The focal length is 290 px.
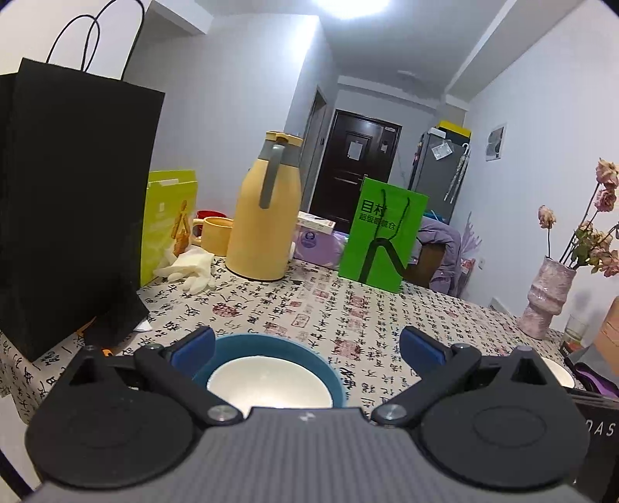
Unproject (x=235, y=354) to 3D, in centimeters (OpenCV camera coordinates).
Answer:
(-8.1, 10.8, 30.3)

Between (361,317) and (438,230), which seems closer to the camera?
(361,317)

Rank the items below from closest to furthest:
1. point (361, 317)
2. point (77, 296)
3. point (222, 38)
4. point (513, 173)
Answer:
1. point (77, 296)
2. point (361, 317)
3. point (513, 173)
4. point (222, 38)

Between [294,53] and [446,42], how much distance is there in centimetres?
165.0

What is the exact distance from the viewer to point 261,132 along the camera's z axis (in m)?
2.83

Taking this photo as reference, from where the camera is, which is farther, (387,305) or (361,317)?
(387,305)

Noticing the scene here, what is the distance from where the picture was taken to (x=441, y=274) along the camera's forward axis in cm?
135.1

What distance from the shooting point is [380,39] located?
2.65m

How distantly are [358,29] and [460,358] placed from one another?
11.996ft

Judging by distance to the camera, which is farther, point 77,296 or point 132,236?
point 132,236

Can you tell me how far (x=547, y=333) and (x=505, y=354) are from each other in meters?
0.42

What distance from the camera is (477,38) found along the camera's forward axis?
1819mm

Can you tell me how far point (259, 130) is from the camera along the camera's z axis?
2.83 meters

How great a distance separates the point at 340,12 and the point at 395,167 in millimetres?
2913

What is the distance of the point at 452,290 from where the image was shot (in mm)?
1402

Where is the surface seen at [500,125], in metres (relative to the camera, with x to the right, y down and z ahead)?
(1.747, -1.200, 2.006)

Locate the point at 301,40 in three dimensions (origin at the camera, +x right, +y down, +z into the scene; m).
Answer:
(-0.070, -2.355, 2.493)

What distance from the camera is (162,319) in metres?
0.40

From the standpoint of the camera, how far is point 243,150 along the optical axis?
2908mm

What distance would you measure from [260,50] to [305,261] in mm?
2959

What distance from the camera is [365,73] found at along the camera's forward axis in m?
3.90

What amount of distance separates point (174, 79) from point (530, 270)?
402.3 cm

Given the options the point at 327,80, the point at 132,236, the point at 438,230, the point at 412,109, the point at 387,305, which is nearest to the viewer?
the point at 132,236
